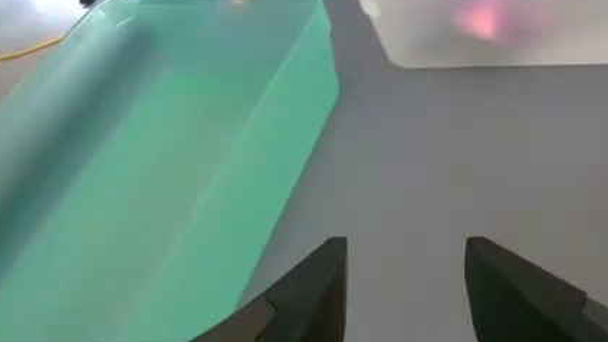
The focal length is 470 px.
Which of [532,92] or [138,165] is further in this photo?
[138,165]

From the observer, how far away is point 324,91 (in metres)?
0.290

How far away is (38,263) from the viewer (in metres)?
0.316

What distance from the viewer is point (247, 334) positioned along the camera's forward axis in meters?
0.063

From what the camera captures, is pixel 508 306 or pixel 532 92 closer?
pixel 508 306

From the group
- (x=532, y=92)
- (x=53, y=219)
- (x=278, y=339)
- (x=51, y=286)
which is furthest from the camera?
(x=53, y=219)

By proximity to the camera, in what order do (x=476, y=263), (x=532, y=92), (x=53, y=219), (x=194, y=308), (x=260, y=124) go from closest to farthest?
(x=476, y=263) < (x=194, y=308) < (x=260, y=124) < (x=532, y=92) < (x=53, y=219)

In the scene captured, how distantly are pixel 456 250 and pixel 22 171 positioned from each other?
0.276 m

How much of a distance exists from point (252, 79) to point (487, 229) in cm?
19.9

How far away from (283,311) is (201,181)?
0.248 metres

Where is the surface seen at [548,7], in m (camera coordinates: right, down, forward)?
(0.129, -0.087, 0.232)

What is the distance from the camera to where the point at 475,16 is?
251 millimetres

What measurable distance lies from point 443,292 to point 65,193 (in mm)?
267

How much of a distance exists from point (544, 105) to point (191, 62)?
0.249m

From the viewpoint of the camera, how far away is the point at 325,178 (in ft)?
0.912

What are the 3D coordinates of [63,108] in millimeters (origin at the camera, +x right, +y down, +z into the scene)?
(-161, -42, 336)

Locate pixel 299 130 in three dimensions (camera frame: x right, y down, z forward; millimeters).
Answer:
(-2, -23, 269)

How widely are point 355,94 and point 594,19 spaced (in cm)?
14.6

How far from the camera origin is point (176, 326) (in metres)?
0.194

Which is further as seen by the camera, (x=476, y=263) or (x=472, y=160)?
(x=472, y=160)

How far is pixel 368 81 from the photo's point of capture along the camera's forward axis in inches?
12.31

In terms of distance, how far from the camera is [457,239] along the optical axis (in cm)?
22.7

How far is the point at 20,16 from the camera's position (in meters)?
2.806
